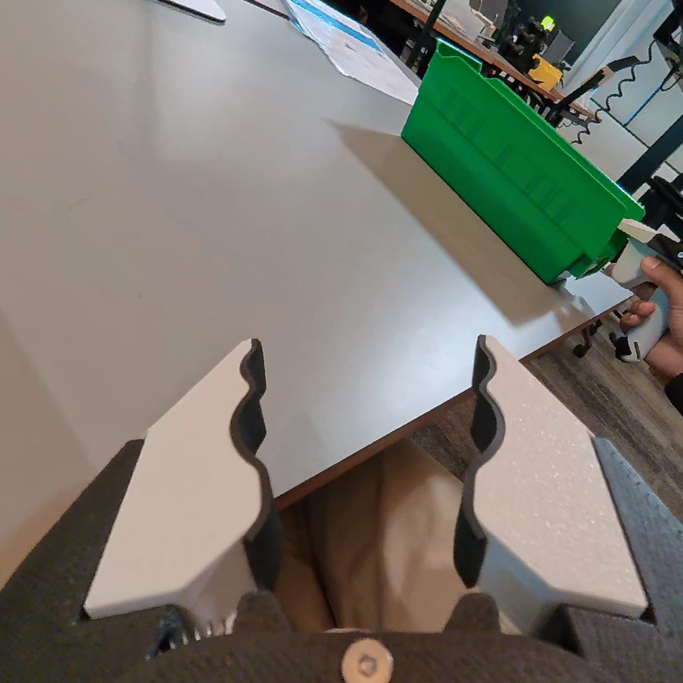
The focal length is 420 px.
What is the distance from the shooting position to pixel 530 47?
3.35 m

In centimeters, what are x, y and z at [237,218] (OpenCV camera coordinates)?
(-6.2, -7.3, 27.2)

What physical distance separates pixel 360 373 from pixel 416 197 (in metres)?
0.28

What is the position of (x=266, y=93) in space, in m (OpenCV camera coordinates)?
(-0.068, -0.230, 0.428)

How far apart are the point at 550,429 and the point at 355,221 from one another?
0.921 ft

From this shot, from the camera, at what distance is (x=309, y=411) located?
7.73 inches

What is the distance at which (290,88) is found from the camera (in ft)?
1.53

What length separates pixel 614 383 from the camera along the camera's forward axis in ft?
7.22

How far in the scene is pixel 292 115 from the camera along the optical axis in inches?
16.65

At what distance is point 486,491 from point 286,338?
16.0 cm

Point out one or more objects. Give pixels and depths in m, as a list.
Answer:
- grey table (89, 203): 0.223 m
- long green bin (514, 171): 0.456 m

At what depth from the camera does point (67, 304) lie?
178mm

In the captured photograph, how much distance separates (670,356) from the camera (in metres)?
0.43

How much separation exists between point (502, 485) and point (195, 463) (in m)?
0.06

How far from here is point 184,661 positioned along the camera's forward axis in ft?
0.16
